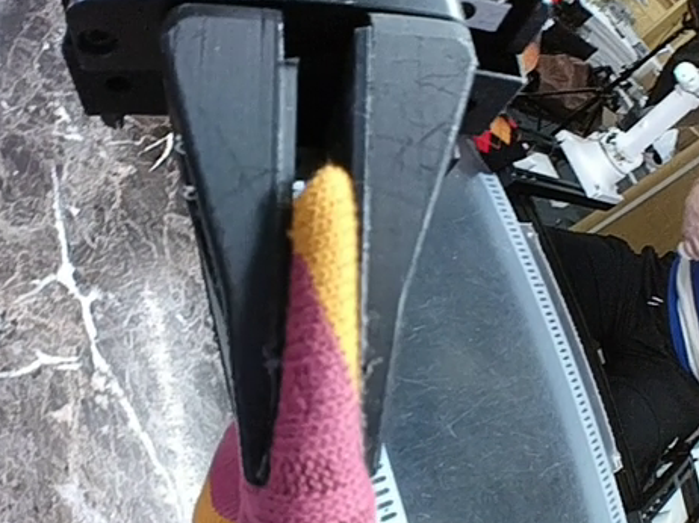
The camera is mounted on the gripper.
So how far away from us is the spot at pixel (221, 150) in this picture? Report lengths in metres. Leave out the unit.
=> 0.075
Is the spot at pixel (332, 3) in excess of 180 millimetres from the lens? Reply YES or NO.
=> NO.
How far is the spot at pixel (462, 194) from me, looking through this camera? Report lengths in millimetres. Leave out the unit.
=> 689
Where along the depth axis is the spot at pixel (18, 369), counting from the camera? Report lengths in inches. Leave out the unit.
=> 11.4
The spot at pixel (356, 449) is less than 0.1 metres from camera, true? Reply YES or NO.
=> YES.
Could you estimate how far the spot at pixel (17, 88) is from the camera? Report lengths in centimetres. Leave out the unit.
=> 38.3
